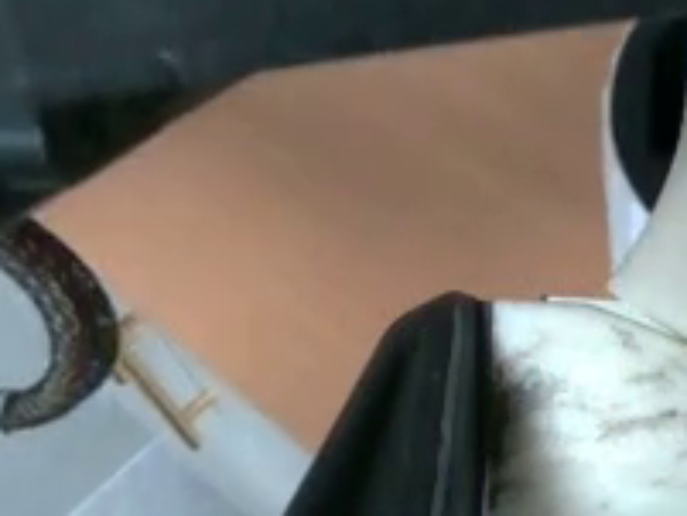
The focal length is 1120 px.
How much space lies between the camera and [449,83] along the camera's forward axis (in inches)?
24.59

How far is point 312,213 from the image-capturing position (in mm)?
587

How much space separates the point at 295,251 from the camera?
57.2cm

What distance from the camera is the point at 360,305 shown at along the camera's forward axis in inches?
21.11

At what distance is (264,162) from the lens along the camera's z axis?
2.039 ft

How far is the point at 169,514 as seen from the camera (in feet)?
4.952

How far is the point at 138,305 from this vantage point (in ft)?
1.889

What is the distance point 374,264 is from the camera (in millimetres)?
553

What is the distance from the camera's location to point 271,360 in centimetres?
53.2
